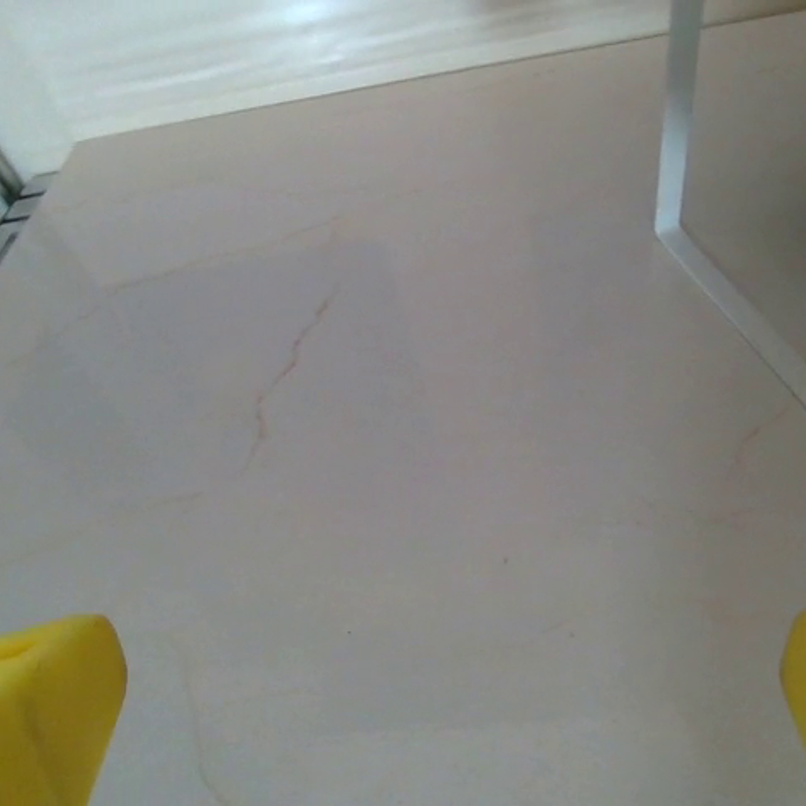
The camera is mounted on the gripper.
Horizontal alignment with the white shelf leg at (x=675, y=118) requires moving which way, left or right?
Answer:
Right
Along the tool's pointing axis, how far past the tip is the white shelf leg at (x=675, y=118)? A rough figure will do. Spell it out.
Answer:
Nine inches
